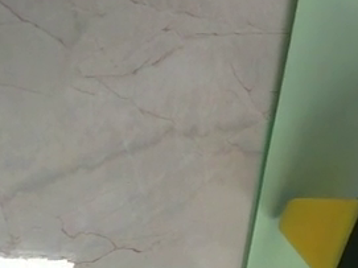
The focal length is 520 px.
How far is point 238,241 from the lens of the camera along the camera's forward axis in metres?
0.229

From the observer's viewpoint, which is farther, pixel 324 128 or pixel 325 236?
pixel 324 128

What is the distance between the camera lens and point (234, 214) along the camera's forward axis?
0.734ft

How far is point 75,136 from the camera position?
0.166m

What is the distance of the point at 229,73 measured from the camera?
7.89 inches

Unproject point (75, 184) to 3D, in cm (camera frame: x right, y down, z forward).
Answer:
(-3.4, 1.6, 17.0)

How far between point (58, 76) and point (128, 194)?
0.052 m

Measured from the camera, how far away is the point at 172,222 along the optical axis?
20.2cm

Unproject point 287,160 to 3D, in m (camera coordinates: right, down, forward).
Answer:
(0.049, 0.012, 0.237)

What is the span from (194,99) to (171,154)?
2.2 cm

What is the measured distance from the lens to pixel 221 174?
21.2cm

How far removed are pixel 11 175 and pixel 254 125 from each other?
0.104m

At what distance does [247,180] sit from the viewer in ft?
0.732

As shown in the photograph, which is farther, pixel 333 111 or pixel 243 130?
pixel 333 111

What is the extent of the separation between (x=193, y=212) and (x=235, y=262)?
0.040 m

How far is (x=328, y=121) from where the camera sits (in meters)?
0.248

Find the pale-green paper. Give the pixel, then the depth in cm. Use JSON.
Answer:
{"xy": [349, 54], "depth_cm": 24.6}

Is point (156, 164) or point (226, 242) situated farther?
point (226, 242)
